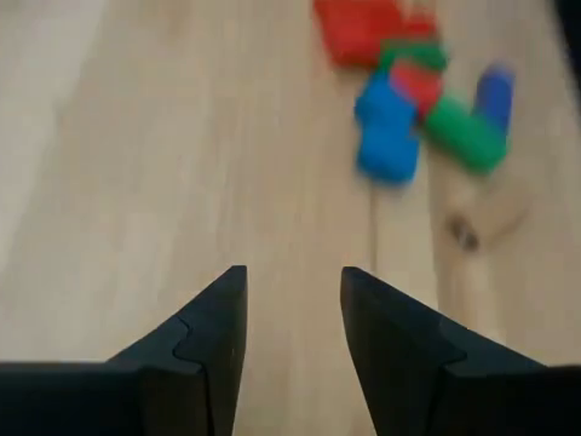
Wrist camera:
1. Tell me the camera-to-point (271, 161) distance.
Somewhere near 23.2 cm.
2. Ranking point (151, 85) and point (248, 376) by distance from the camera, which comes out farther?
Point (151, 85), it's more distant.
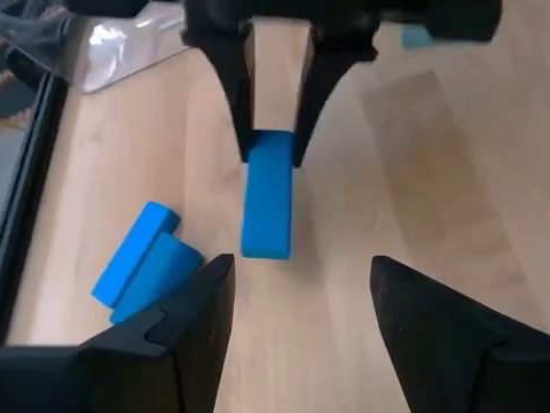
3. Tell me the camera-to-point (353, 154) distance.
Somewhere near 23.6 cm.
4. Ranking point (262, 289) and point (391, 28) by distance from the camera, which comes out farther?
Point (391, 28), it's more distant.
